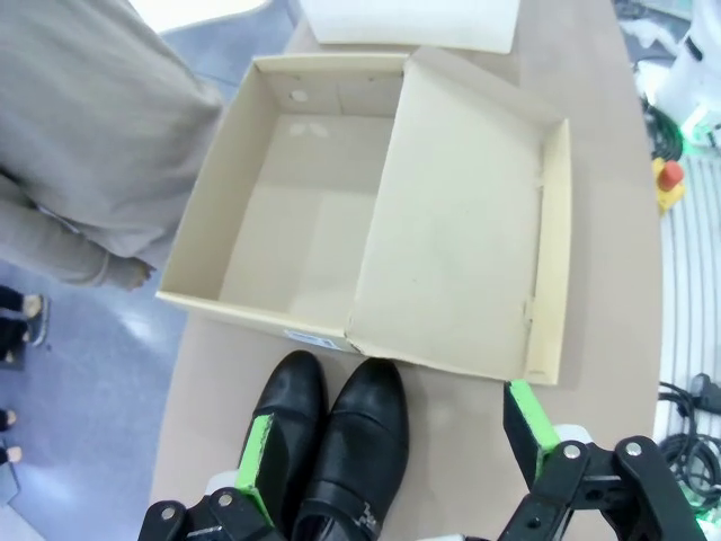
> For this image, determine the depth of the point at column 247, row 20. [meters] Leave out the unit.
1.910
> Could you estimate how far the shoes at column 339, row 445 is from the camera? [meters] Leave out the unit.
0.378
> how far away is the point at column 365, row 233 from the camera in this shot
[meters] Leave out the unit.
0.504
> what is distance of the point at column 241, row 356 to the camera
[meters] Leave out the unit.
0.485
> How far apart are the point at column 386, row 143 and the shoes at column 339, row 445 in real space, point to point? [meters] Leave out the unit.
0.386
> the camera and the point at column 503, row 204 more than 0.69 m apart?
no
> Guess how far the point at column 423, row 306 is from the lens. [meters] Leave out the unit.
0.371
